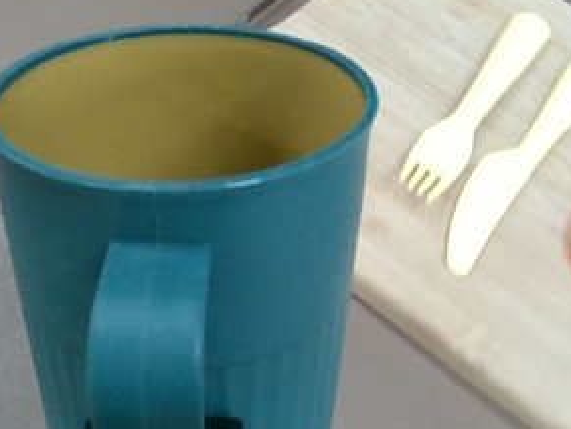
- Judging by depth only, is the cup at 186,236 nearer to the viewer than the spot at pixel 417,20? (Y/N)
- Y
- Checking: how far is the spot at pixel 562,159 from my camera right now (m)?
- 0.405 meters
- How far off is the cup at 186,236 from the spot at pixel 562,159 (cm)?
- 32.0 centimeters
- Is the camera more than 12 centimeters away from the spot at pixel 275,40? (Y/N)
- Y
